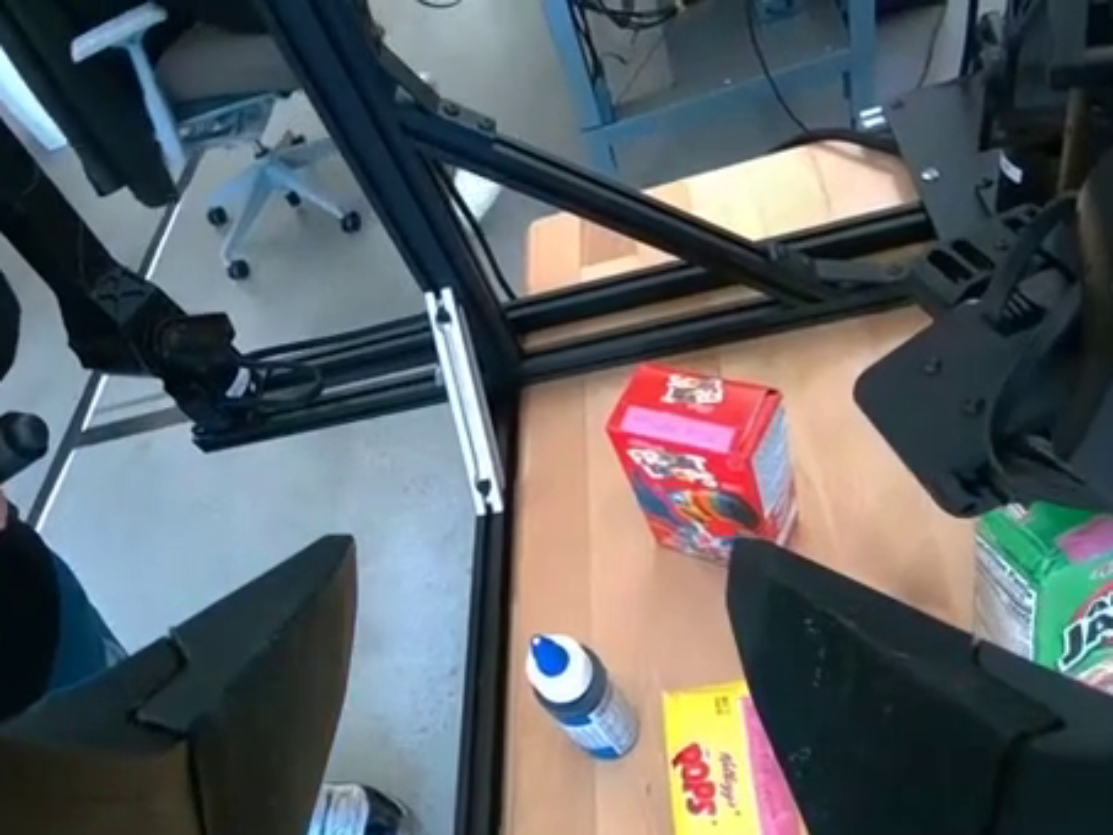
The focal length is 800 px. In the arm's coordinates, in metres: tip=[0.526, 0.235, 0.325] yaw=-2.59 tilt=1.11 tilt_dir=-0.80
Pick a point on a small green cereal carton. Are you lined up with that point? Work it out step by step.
Small green cereal carton: pixel (1109, 629)
Where the gripper would land if lowered straight down: below the picture
Error right in the picture ≈ 0.134 m
Error up in the picture ≈ 0.077 m
Picture right, in the arm's axes = (cos(yaw), sin(yaw)) = (cos(-2.59), sin(-2.59)) = (-0.852, -0.524)
Picture up, in the arm's axes = (-sin(yaw), cos(yaw)) = (0.524, -0.852)
Move = error right * picture right + error up * picture up = 0.134 * (-0.852, -0.524) + 0.077 * (0.524, -0.852) = (-0.074, -0.136) m
Target = tip + move = (0.526, 0.235) + (-0.074, -0.136) = (0.452, 0.099) m
Length of the move = sqrt((-0.074)^2 + (-0.136)^2) = 0.155 m
Lined up (within 0.02 m)? 0.155 >= 0.02, so no
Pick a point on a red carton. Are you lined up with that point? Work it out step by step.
Red carton: pixel (701, 438)
Where the gripper would land if lowered straight down: below the picture
Error right in the picture ≈ 0.010 m
Error up in the picture ≈ 0.179 m
Picture right, in the arm's axes = (cos(yaw), sin(yaw)) = (cos(-2.59), sin(-2.59)) = (-0.852, -0.524)
Picture up, in the arm's axes = (-sin(yaw), cos(yaw)) = (0.524, -0.852)
Move = error right * picture right + error up * picture up = 0.010 * (-0.852, -0.524) + 0.179 * (0.524, -0.852) = (0.085, -0.158) m
Target = tip + move = (0.526, 0.235) + (0.085, -0.158) = (0.611, 0.077) m
Length of the move = sqrt(0.085^2 + (-0.158)^2) = 0.179 m
Lined up (within 0.02 m)? 0.179 >= 0.02, so no
